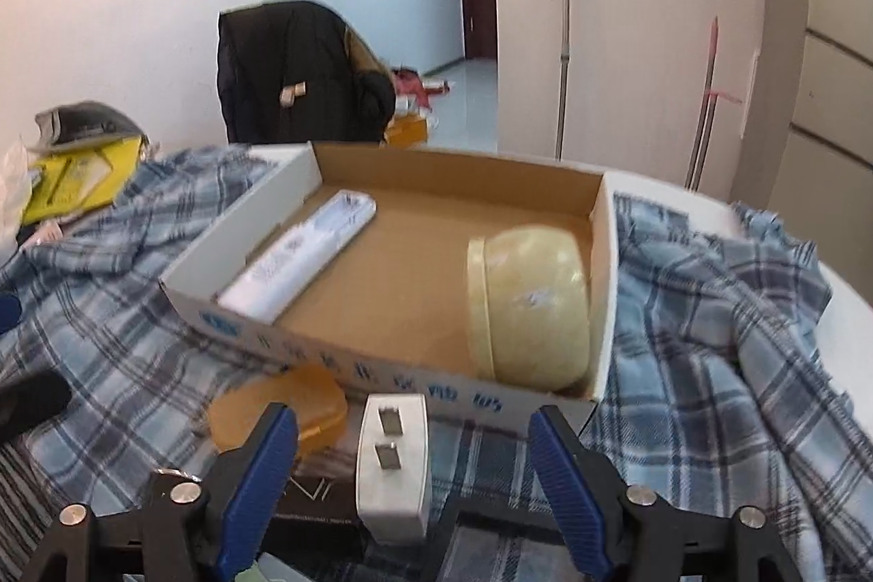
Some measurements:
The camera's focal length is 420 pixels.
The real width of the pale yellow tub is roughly 0.05 metres.
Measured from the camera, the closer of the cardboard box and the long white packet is the cardboard box.
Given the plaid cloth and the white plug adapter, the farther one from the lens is the plaid cloth.
